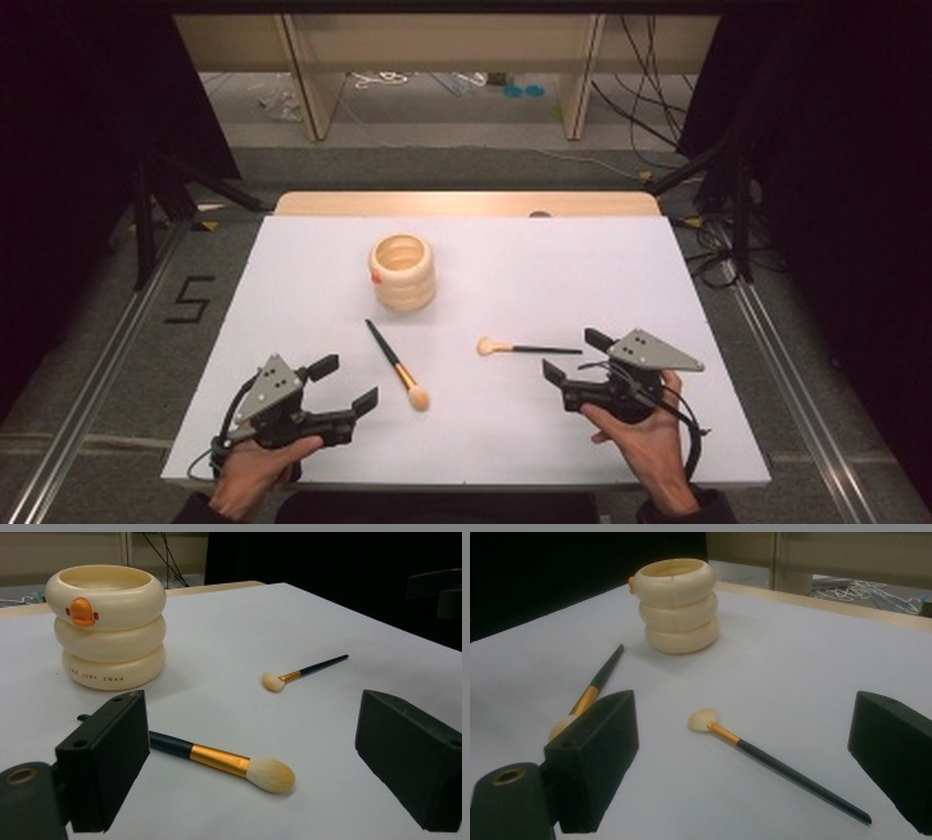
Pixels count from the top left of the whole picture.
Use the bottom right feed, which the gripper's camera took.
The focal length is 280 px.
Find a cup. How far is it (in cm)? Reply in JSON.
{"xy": [680, 604], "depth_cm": 32.2}
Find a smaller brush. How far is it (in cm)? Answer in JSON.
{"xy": [769, 762], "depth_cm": 22.0}
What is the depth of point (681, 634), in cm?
34.5
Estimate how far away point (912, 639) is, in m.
0.356
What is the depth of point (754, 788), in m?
0.209
